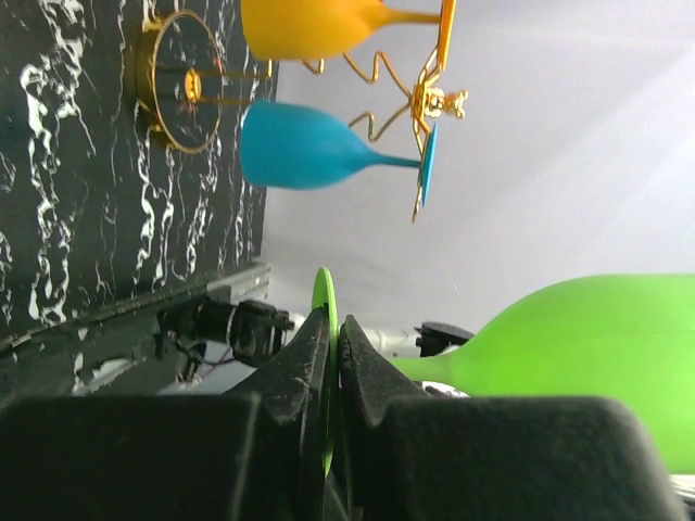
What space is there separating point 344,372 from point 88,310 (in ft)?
1.370

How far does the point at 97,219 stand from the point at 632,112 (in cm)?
84.0

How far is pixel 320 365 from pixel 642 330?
0.401 ft

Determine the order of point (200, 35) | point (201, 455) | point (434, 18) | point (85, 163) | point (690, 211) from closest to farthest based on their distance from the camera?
point (201, 455) < point (434, 18) < point (85, 163) < point (200, 35) < point (690, 211)

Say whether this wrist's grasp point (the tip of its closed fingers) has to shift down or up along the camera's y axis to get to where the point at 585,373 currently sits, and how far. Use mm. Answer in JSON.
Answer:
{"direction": "down", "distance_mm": 19}

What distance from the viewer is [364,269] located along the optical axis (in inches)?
34.30

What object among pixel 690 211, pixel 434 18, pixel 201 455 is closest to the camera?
pixel 201 455

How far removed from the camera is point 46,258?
0.361m

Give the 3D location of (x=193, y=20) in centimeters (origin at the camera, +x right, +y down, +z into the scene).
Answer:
(-16.8, -28.0, 48.5)

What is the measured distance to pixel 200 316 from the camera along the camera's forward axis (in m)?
0.618

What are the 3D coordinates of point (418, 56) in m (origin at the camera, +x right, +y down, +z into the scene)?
(0.148, -0.386, 0.790)

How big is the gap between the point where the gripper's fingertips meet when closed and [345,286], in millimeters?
737

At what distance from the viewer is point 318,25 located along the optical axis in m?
0.338

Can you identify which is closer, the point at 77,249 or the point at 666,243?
the point at 77,249

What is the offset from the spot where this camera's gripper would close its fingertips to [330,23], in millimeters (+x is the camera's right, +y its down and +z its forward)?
(-5, -211, 189)

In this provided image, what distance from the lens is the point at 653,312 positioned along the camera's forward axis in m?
0.150

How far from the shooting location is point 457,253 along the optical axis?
0.828 metres

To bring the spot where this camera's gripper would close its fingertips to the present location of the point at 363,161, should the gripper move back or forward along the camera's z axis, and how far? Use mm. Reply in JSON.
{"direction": "forward", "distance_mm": 235}

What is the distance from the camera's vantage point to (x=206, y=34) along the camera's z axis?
514mm

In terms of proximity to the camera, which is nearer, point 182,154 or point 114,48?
point 114,48

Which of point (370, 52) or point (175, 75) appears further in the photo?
point (370, 52)

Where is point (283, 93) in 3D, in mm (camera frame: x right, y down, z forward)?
(-111, -339, 847)

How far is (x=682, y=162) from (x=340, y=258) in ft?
2.074

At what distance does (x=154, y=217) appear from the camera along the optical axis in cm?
50.4

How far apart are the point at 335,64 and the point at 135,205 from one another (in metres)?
0.526

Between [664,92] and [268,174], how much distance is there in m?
0.732

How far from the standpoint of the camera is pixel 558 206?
2.546 feet
